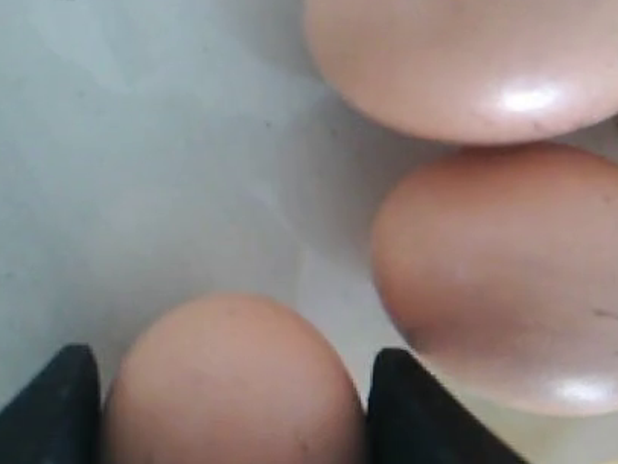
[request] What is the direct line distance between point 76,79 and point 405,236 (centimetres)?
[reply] Around 5.5 cm.
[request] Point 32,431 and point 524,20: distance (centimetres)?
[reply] It's about 7.4 cm.
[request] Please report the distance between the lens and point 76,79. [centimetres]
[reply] It's 11.2 cm away.
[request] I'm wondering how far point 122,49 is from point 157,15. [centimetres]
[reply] About 0.7 cm, straight-line.
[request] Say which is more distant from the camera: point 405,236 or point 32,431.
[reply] Point 405,236 is the farther one.
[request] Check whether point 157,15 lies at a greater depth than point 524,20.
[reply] Yes.
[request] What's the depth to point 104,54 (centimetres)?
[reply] Close to 11.2 cm.
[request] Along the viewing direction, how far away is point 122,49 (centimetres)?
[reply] Approximately 11.3 cm.
